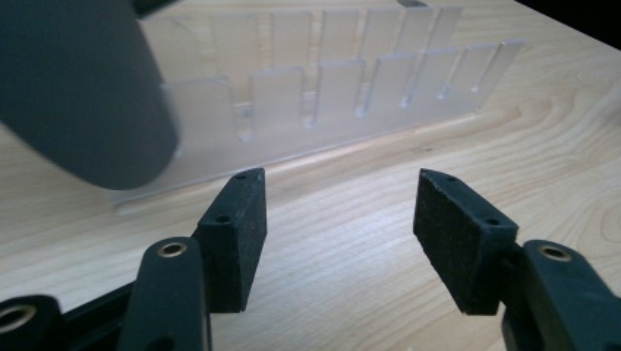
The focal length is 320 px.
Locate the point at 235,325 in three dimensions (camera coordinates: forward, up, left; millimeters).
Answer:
(187, -88, 45)

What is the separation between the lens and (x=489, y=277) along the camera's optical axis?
7.6 centimetres

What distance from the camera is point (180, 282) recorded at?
5.9 centimetres

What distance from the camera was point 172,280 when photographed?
0.196 feet

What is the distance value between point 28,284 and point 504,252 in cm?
22.6

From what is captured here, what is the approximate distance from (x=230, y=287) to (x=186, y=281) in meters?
0.021

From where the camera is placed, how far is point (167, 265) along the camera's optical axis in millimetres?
64

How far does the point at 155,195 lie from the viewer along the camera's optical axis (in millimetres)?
224

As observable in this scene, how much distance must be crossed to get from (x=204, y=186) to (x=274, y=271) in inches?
3.29

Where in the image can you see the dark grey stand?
(81, 88)

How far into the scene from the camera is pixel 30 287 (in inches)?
6.75

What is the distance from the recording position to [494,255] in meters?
0.074

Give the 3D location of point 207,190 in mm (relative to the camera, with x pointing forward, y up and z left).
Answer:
(238, -11, 78)

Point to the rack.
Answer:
(330,94)

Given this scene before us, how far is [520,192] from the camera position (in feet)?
0.961
